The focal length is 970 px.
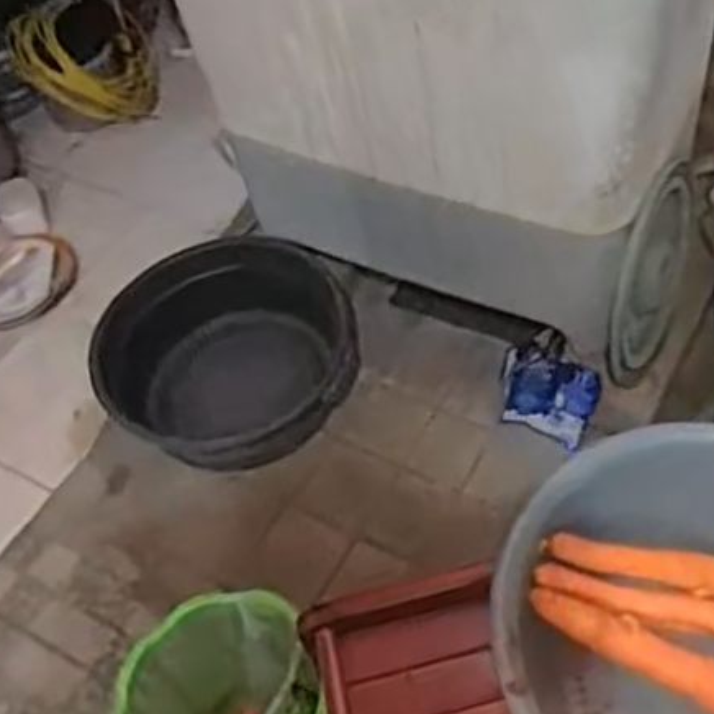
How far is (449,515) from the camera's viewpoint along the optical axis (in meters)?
1.54

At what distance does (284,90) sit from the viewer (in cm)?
131.0

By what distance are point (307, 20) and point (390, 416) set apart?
69.6 cm

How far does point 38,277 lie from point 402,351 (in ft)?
2.21

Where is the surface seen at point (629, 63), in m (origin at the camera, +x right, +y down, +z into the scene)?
(0.306, -0.330, 1.049)

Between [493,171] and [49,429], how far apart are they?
2.867ft

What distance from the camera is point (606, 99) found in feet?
3.63

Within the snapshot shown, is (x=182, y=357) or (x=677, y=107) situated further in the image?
(x=182, y=357)

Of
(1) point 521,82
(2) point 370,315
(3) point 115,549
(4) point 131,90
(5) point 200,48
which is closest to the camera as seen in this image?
(1) point 521,82

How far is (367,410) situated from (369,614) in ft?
2.64

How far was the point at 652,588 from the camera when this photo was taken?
760 mm

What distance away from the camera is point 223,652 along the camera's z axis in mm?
1389

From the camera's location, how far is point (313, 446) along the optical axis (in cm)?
162.5

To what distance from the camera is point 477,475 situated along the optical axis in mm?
1571

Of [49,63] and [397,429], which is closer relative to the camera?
[397,429]

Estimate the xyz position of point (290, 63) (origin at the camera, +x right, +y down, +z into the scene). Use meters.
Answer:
(-0.086, -0.384, 1.258)

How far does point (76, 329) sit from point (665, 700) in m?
1.32

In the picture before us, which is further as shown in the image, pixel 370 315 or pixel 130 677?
pixel 370 315

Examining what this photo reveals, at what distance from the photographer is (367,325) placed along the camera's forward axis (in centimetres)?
178.8

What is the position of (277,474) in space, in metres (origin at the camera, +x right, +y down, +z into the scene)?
(-0.126, 0.188, 1.616)

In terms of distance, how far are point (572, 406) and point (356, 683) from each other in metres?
0.82

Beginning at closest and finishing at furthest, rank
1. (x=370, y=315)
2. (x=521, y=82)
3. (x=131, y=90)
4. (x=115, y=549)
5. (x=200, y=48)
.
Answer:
(x=521, y=82) < (x=200, y=48) < (x=115, y=549) < (x=370, y=315) < (x=131, y=90)

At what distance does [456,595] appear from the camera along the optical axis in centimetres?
84.2
